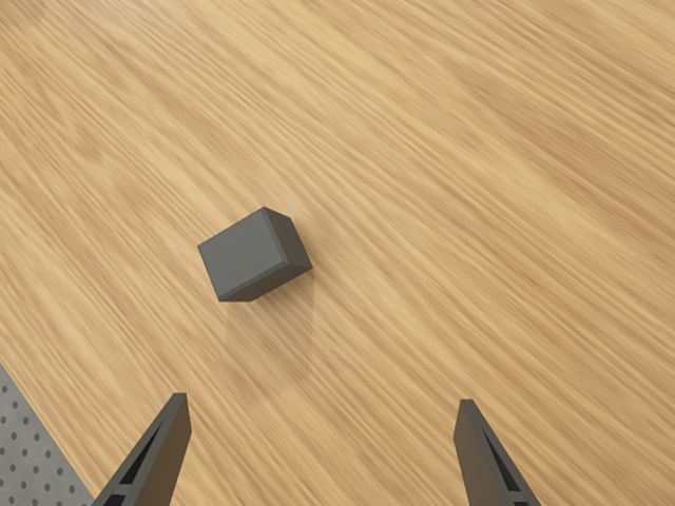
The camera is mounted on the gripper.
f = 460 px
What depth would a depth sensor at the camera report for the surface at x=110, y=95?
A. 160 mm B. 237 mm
B
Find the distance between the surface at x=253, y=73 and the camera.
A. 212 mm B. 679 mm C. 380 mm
A
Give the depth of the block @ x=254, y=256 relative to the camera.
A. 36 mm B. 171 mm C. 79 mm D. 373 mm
B
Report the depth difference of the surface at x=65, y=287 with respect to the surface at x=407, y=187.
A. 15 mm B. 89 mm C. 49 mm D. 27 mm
C
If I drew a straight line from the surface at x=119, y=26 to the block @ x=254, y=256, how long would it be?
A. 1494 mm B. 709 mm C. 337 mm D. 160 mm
D
